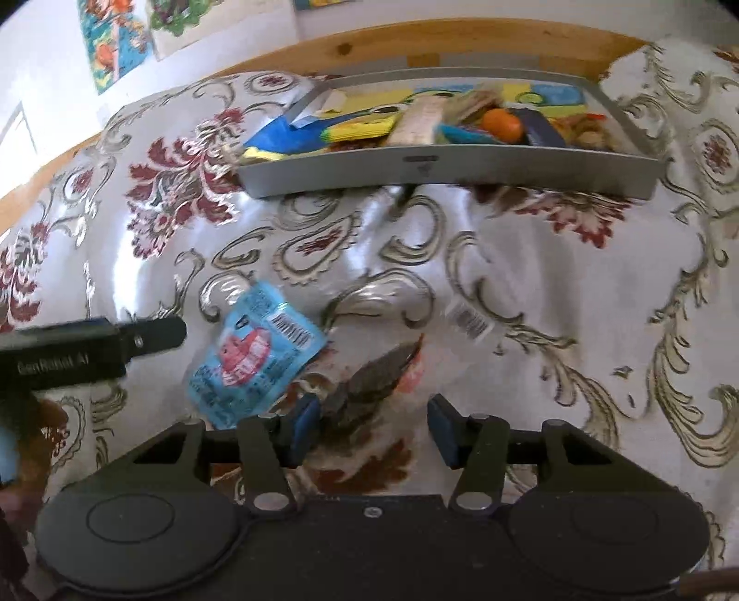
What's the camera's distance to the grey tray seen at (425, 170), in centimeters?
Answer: 23.4 cm
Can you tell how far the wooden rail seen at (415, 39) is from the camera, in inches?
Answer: 13.9 in
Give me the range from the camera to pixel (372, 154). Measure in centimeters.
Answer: 23.4 cm
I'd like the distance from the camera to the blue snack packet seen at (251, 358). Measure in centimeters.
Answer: 19.9 cm
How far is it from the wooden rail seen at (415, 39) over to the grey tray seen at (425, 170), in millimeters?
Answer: 295 mm
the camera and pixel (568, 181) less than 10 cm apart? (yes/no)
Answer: no
